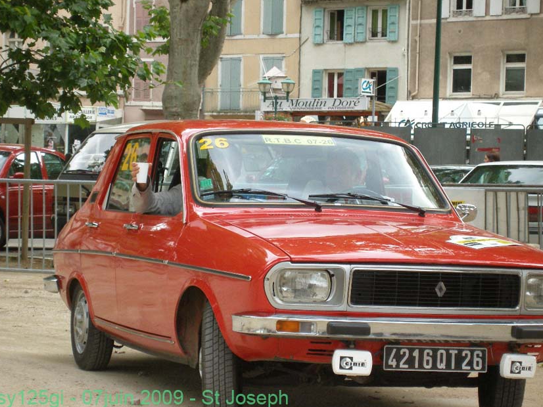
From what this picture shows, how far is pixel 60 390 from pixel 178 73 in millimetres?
10149

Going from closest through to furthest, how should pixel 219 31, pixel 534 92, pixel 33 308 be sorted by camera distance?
pixel 33 308
pixel 219 31
pixel 534 92

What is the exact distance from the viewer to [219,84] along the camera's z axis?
5151cm

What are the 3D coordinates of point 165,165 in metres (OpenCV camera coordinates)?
(-0.66, -0.24, 6.95)

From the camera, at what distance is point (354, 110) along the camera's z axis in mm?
42731

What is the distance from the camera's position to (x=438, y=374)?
18.7 feet

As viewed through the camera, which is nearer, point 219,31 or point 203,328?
point 203,328

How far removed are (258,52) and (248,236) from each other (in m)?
45.5

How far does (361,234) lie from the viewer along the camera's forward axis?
5540mm

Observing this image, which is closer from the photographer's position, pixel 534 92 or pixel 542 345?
pixel 542 345

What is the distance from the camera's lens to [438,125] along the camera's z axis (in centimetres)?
3264

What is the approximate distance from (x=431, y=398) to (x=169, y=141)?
7.54 feet

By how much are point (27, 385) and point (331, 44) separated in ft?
137

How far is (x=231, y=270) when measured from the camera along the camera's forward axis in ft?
17.2

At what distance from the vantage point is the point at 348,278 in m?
5.08

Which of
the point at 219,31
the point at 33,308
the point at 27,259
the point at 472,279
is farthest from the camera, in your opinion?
the point at 219,31

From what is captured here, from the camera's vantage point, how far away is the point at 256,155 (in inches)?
254

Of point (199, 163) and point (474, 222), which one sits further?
point (474, 222)

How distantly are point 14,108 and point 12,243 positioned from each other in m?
37.2

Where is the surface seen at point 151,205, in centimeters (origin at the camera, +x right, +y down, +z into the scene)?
(-71, 1, 651)

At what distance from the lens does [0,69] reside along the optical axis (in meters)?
16.8

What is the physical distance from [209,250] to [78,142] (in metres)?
41.3

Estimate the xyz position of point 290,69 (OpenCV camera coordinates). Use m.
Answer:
(0.86, -5.91, 48.86)
